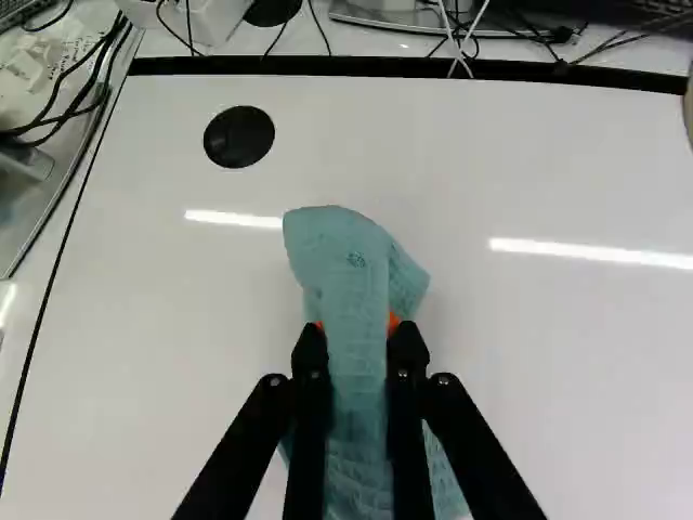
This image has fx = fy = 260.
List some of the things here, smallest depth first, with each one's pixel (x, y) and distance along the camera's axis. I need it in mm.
1. black round disc: [238, 137]; 317 mm
2. black cable: [87, 88]; 392 mm

